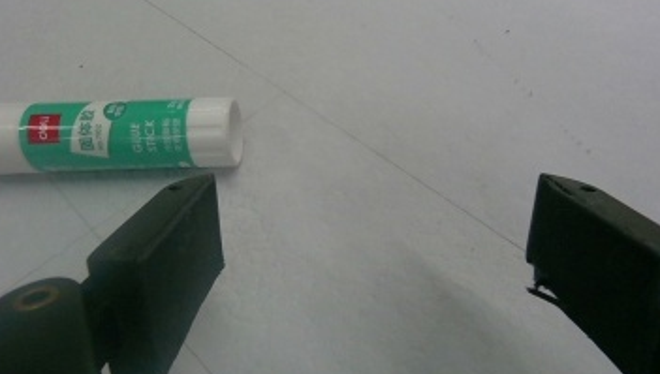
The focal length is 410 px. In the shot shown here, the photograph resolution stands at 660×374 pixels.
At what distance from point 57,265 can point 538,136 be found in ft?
0.603

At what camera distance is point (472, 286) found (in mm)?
131

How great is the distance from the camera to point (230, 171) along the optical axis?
6.15 inches

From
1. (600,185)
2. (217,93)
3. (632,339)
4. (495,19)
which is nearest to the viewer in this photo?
(632,339)

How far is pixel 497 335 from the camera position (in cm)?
12.3

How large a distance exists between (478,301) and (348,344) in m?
0.043

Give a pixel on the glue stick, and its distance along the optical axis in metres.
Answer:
(94, 136), 0.137 metres

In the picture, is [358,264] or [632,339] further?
[358,264]

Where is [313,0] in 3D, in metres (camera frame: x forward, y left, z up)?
(0.220, 0.009, 0.102)

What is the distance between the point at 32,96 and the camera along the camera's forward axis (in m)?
0.182

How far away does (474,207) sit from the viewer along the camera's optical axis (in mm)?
147

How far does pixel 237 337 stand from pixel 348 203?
0.057 meters

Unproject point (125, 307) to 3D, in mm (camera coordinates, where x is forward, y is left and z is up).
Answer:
(66, 33, -19)

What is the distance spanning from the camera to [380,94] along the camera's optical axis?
0.178 meters

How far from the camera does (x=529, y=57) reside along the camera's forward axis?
0.192m

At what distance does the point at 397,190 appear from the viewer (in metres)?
0.151

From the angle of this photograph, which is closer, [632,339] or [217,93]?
[632,339]

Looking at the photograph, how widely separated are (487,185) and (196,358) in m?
0.115
